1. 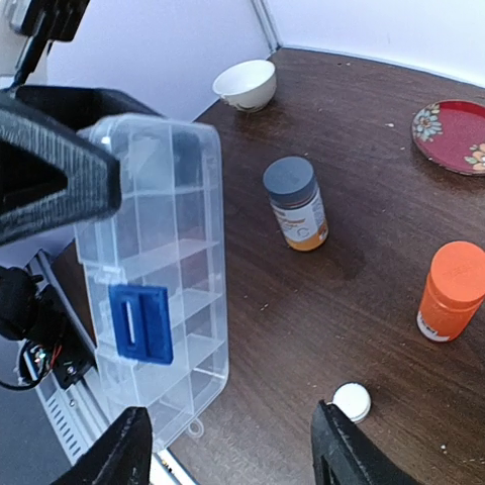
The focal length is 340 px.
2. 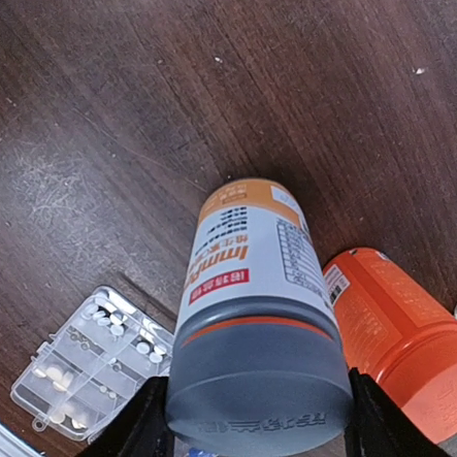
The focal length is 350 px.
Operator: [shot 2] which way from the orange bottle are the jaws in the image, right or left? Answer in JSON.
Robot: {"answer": "left"}
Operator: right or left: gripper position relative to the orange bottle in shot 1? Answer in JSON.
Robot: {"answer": "left"}
